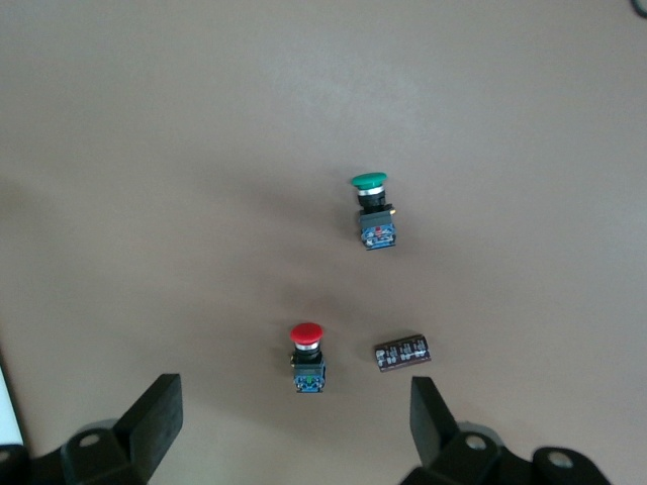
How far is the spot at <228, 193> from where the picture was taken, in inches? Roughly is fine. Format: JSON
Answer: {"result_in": 17}
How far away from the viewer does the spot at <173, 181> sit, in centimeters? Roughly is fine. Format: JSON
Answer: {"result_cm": 44}
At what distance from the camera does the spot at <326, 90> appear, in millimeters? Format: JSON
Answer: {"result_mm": 412}
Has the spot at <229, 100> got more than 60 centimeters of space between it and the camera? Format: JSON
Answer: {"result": false}
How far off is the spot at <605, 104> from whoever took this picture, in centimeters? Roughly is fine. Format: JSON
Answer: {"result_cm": 40}
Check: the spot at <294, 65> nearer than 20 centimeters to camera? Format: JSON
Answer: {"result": false}
